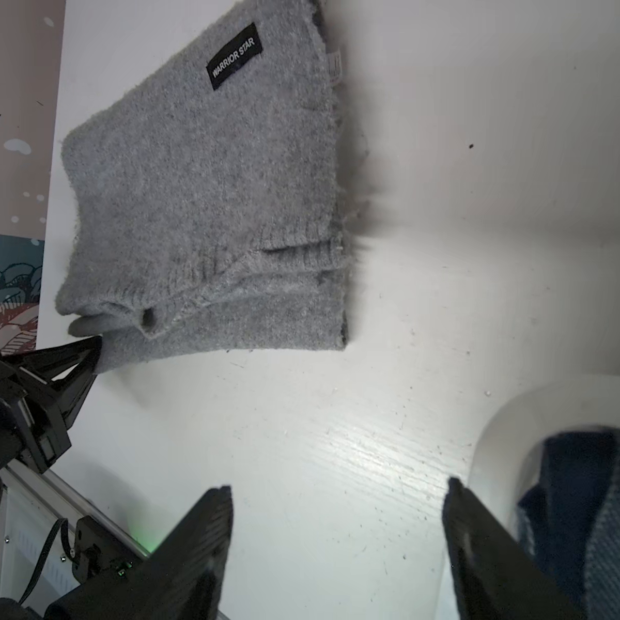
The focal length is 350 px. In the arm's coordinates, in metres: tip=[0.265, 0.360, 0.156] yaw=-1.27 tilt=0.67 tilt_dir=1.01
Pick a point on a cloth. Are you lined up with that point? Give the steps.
Cloth: at (200, 169)
Spot straight below the gripper: (439, 398)
Gap right in the image ≈ -0.162 m
Gap up in the image ≈ 0.151 m
Image right, in the arm's axes = (cos(yaw), sin(yaw)) = (cos(-1.27), sin(-1.27)) = (0.296, -0.955)
Image up, in the arm's axes = (-sin(yaw), cos(yaw)) = (0.955, 0.296)
Move = gap right × image right + gap up × image up = -0.162 × (0.296, -0.955) + 0.151 × (0.955, 0.296) = (0.096, 0.199) m
Target = tip + move = (0.265, 0.360) + (0.096, 0.199) = (0.361, 0.559) m
Distance to move = √(0.096² + 0.199²) = 0.221 m
Lined up (within 0.02 m)? 0.221 ≥ 0.02, so no
